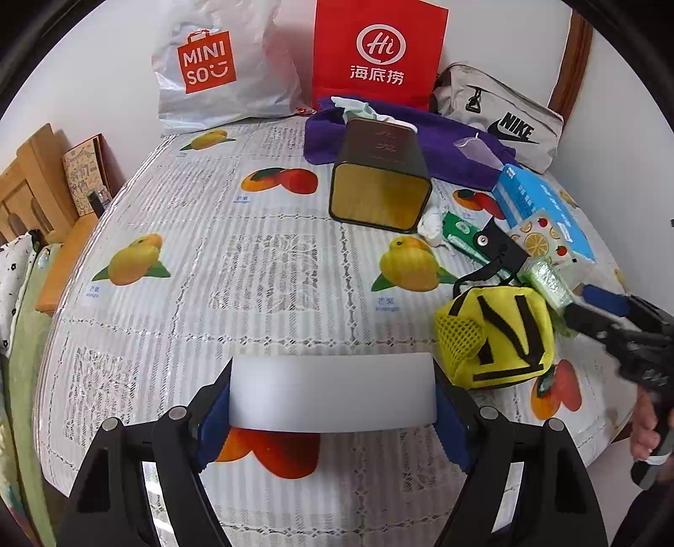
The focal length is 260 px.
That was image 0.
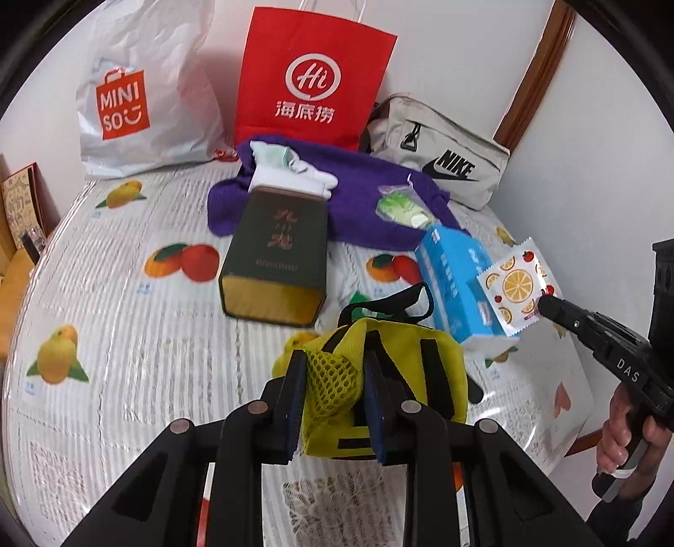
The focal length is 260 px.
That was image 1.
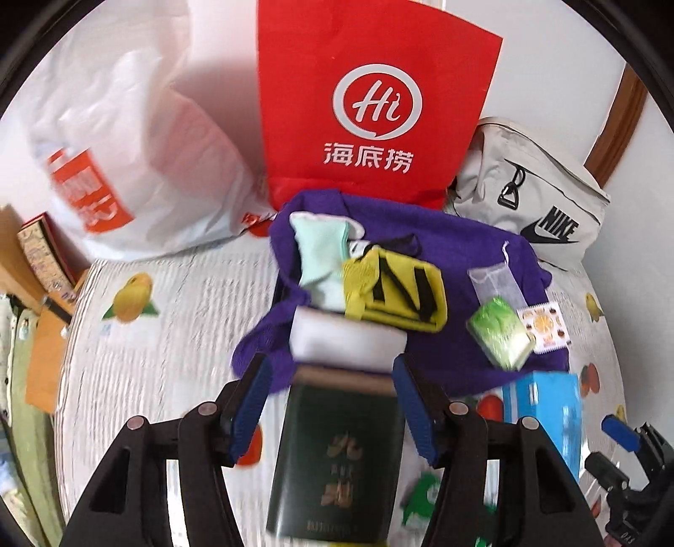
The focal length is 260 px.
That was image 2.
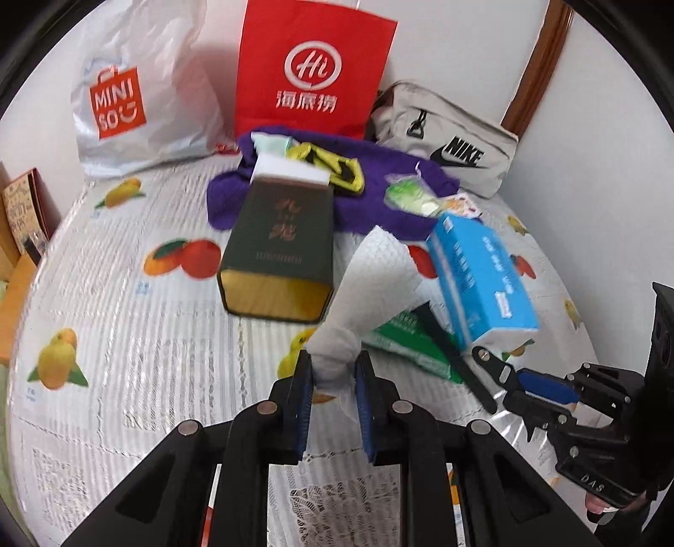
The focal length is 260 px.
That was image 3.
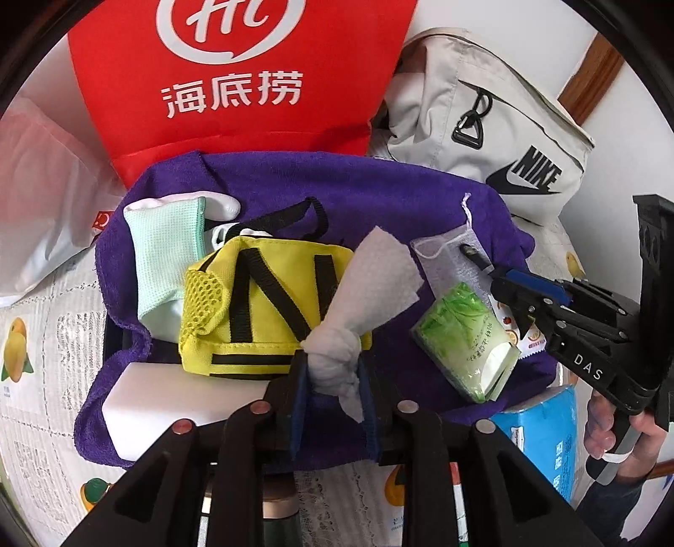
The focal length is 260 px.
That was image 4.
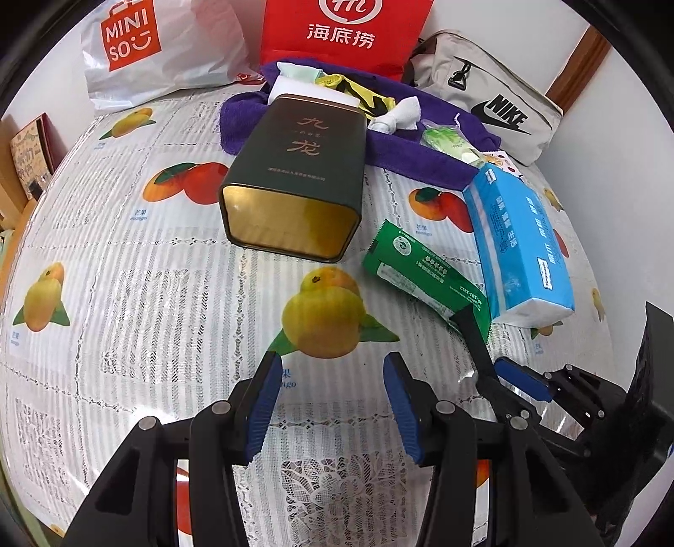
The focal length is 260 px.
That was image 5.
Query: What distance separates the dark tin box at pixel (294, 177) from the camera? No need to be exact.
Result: Approximately 126 mm.
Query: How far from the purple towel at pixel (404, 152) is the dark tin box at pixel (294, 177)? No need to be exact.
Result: Approximately 147 mm.
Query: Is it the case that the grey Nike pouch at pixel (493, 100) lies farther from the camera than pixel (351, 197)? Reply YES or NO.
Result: YES.
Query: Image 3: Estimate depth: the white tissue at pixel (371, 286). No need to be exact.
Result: Approximately 117 mm.
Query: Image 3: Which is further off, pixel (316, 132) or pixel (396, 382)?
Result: Pixel (316, 132).
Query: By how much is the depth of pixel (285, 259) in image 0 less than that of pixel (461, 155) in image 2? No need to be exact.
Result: 38 mm.
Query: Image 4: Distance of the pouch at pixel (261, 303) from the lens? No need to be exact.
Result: Approximately 130 mm.
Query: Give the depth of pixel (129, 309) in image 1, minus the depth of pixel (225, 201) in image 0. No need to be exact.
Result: -48 mm.
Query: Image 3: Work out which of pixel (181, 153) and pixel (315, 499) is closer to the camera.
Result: Pixel (315, 499).
